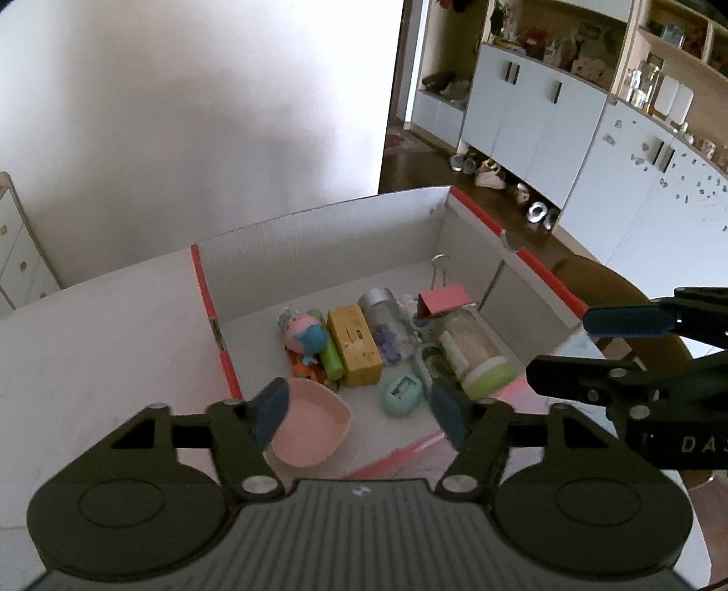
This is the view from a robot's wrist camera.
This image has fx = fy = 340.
At what distance from the camera does the small pig figurine appear?
=> 28.1 centimetres
At what distance from the camera does the pink bowl appear?
=> 27.1 centimetres
Before I do anything, I need to know how wide the small pig figurine is.
=> 3.8 centimetres
Calculate the distance from the small pig figurine @ x=304, y=337 to the pink bowl @ x=314, y=428.
=> 7.7 centimetres
